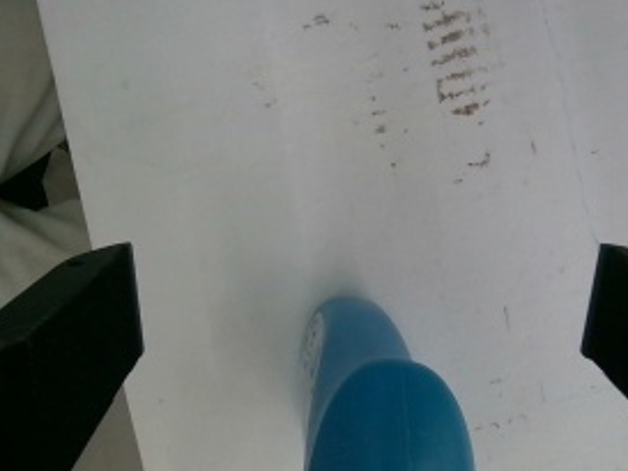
Measured from the camera, the farther of pixel x=63, y=141 and pixel x=445, y=88 is pixel x=63, y=141.
The scene depth at pixel x=210, y=196 is 30 centimeters.
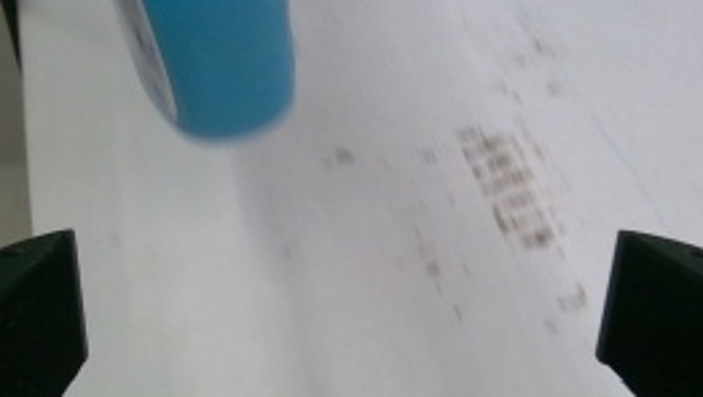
Measured from the camera, the farther of pixel x=570, y=135 and pixel x=143, y=293 is pixel x=570, y=135.
The scene depth at pixel x=446, y=312 is 27 centimeters.
